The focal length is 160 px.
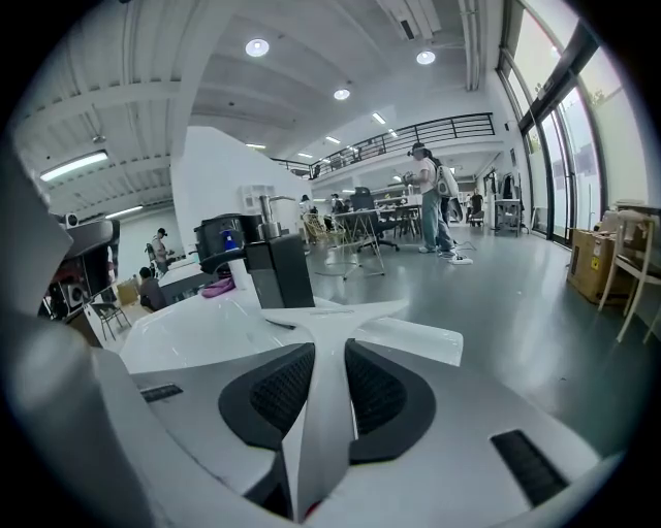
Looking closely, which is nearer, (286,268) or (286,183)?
(286,268)

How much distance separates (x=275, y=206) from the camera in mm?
3939

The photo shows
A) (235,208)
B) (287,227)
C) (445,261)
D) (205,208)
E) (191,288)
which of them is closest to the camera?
(191,288)

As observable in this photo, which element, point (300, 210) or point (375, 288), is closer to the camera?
point (375, 288)

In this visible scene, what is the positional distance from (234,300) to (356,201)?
2.428 meters

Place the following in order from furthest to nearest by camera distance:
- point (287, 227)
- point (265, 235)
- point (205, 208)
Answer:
point (287, 227) → point (205, 208) → point (265, 235)

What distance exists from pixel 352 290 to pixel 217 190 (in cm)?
353.6

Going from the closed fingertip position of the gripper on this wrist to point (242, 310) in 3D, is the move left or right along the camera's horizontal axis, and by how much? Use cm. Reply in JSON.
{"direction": "left", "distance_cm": 19.0}

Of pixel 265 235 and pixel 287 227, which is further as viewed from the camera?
pixel 287 227

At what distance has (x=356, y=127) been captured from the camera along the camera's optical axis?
495.4 cm

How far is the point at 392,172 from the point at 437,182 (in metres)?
4.523

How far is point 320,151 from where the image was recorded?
638.9cm

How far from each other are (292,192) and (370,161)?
3.039 m

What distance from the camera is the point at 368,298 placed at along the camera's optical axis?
1.175 meters

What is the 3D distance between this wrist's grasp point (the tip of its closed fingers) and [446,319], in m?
0.994

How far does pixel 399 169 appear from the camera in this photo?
16.492 feet

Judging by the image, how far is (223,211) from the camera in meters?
2.906

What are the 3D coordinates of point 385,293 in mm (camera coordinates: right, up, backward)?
(436, -260, -1197)

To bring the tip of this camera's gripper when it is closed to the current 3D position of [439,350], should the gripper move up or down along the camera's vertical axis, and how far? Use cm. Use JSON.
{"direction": "down", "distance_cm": 4.4}

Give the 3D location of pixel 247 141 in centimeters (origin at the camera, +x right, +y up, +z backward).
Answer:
(-406.4, 578.0, -584.0)

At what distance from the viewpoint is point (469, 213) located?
4687 mm

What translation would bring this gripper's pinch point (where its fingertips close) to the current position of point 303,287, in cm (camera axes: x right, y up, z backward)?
(-3.8, 1.2, -13.3)

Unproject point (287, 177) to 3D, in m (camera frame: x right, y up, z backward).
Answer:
(-1.354, 2.575, -4.349)

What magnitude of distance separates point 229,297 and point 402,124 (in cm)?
686.6

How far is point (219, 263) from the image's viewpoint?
23.3 cm

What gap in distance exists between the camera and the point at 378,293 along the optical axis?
1224 mm

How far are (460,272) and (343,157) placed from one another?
21.108 ft
